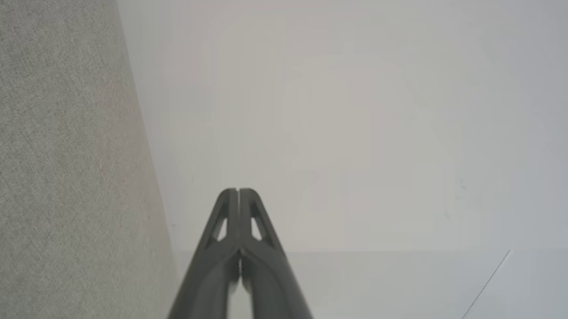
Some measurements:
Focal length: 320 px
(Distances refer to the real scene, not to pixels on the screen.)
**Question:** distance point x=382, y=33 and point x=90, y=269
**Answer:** Approximately 48.1 centimetres.

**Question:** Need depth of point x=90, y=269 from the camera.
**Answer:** Approximately 24.3 centimetres.

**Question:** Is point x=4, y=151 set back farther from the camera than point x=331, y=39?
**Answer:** Nope.

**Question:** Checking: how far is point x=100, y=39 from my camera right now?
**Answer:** Approximately 26.8 centimetres.

